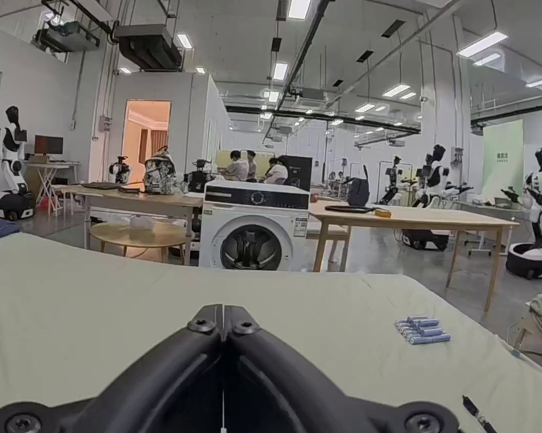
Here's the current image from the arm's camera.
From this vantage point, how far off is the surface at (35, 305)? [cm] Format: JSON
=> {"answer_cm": 54.9}
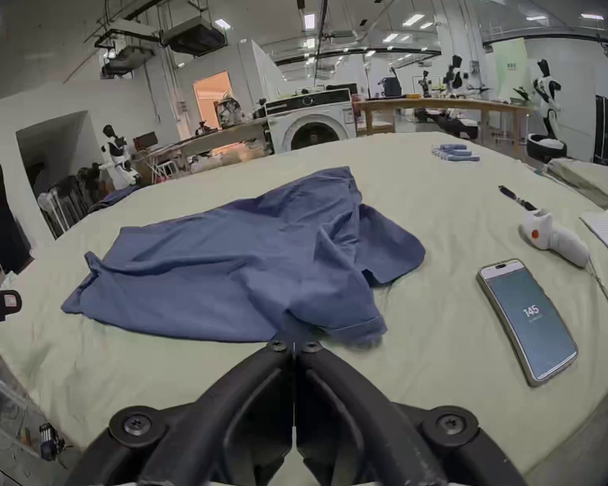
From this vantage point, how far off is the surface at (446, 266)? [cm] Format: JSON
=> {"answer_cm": 24.9}
